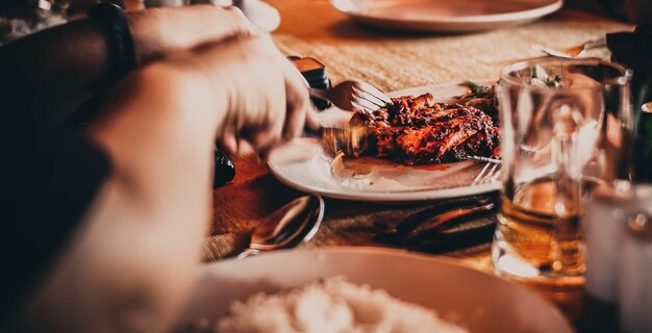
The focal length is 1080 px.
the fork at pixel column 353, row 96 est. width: 0.028 m
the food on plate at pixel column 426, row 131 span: 0.138 m
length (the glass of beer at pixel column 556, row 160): 0.160 m
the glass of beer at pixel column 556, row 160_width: 0.092 m
